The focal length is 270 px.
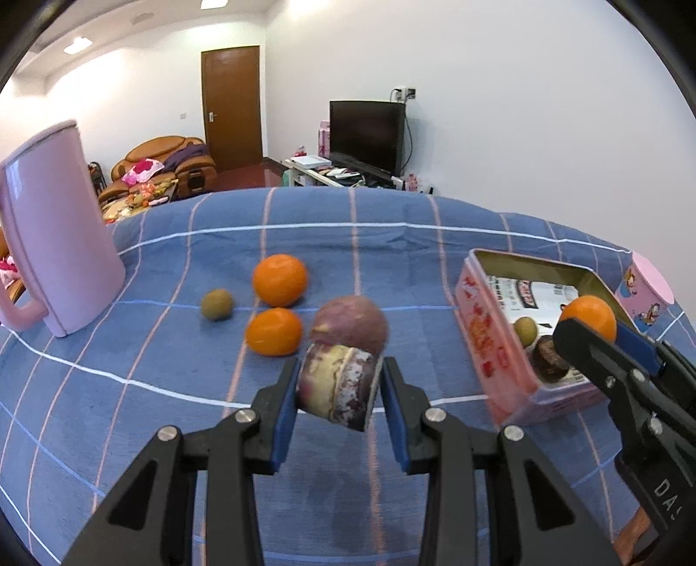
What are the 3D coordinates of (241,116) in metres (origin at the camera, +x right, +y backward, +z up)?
(-1.508, -3.169, 2.761)

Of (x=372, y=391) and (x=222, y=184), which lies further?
(x=222, y=184)

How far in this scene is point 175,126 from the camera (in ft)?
8.80

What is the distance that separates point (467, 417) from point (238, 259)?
243 mm

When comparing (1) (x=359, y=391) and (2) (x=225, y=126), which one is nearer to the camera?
(1) (x=359, y=391)

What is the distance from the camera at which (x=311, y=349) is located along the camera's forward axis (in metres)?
0.10

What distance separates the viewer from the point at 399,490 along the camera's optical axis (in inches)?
4.55

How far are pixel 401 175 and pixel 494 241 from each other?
1.43 meters

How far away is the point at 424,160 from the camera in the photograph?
4.347 ft

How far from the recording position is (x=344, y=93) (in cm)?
167.7

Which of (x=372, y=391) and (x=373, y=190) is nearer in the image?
(x=372, y=391)

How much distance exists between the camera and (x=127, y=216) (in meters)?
1.22

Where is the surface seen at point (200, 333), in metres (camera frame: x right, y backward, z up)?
(-0.115, -0.198, -0.029)

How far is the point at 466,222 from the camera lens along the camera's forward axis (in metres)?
0.26

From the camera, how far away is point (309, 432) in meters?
0.14

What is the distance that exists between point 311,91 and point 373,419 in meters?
2.87

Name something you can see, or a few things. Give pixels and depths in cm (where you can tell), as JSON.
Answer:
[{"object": "tall pink jug", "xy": [56, 235]}, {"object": "small green fruit", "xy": [216, 304], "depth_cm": 20.1}, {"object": "purple passion fruit", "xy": [350, 321], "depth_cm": 15.5}, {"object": "blue checked cloth", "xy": [130, 414], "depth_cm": 13.1}]

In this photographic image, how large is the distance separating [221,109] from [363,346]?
4332mm
